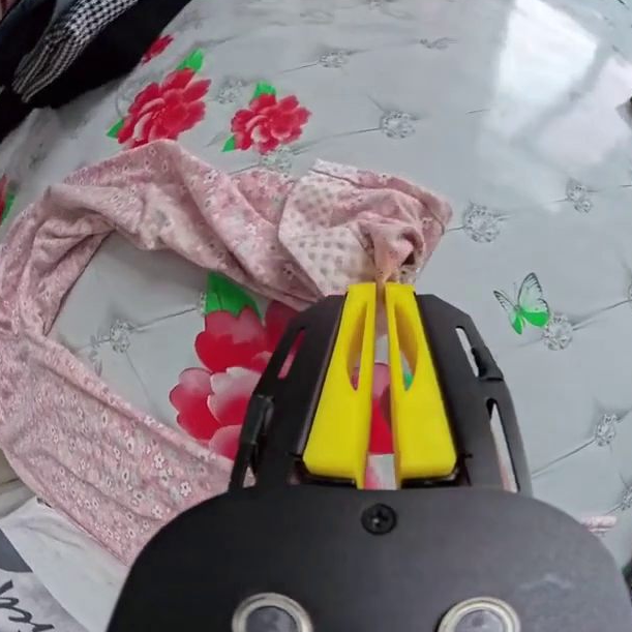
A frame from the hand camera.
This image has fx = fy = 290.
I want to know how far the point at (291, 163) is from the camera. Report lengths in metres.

Estimated at 0.231 metres.

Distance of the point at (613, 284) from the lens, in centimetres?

Looks like 16.9 centimetres.

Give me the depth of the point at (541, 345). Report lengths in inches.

7.2 inches.

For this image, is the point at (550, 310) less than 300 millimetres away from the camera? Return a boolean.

true

